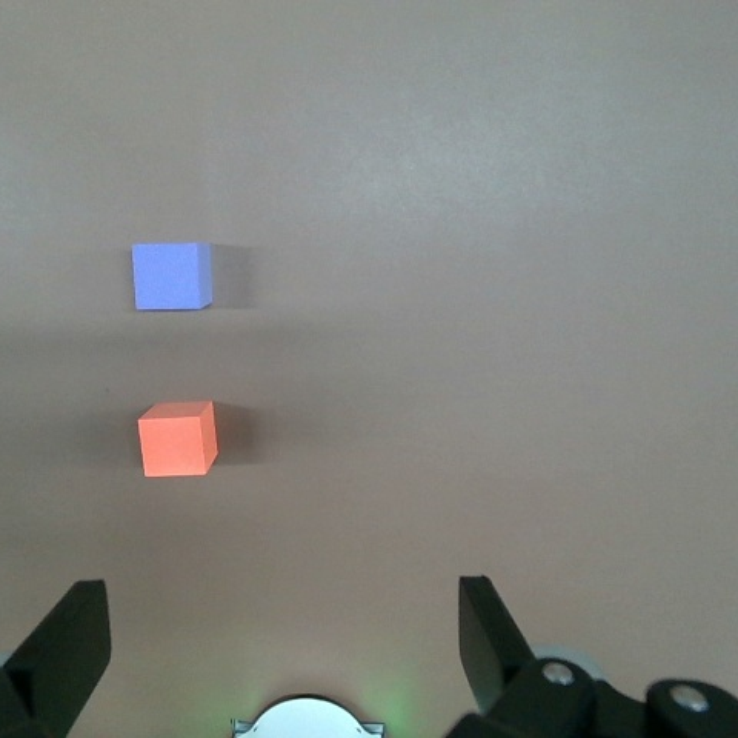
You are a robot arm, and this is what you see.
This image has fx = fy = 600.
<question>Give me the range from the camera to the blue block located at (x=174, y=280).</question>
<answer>Approx. 54.5 cm.</answer>
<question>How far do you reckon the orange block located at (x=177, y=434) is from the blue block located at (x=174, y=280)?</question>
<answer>Approx. 15.0 cm.</answer>
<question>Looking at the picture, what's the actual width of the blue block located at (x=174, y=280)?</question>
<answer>Approx. 7.0 cm.</answer>
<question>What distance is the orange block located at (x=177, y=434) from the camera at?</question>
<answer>Approx. 58.2 cm.</answer>
